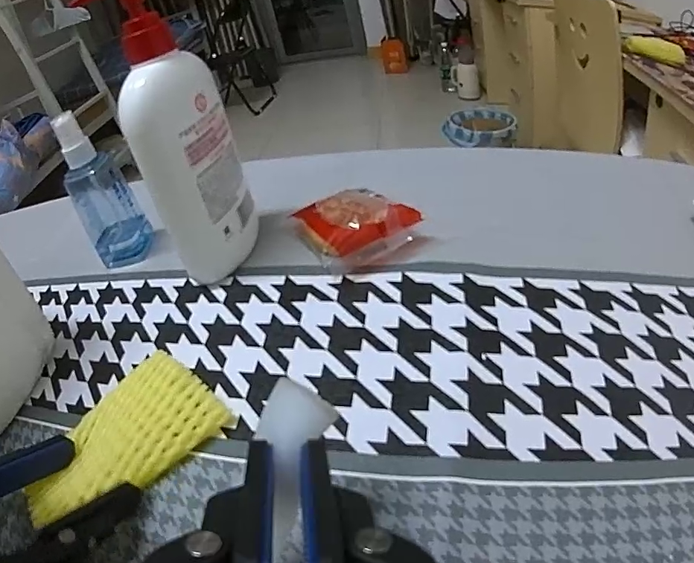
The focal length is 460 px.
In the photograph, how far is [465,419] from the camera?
0.630 feet

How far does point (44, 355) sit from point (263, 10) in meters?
3.82

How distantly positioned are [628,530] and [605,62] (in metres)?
0.88

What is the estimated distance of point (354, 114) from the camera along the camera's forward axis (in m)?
2.45

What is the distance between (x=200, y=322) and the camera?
264 millimetres

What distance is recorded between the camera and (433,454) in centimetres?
18.1

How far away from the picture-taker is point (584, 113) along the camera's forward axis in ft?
2.95

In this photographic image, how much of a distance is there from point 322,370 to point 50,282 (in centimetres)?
26.5

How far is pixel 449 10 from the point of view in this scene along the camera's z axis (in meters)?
2.47

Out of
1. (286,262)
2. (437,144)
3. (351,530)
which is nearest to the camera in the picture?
(351,530)

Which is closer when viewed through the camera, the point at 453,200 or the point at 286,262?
the point at 286,262

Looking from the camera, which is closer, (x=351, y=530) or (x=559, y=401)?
(x=351, y=530)

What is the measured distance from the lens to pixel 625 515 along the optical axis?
0.474 ft

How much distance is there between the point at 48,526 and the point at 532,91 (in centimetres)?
174.4

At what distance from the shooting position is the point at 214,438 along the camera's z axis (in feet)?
0.66

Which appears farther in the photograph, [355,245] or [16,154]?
[16,154]

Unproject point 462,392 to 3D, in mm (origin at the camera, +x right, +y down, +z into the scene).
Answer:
(54, 50, 203)

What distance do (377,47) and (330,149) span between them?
1.78 m

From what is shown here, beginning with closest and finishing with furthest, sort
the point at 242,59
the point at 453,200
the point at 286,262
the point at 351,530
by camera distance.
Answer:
the point at 351,530 < the point at 286,262 < the point at 453,200 < the point at 242,59

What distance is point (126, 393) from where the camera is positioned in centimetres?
21.1

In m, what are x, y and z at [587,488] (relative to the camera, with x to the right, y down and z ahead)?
(0.104, 0.081, 0.157)

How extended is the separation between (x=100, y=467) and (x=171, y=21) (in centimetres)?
371.9

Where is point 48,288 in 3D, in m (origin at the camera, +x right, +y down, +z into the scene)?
(-0.248, 0.000, 0.325)
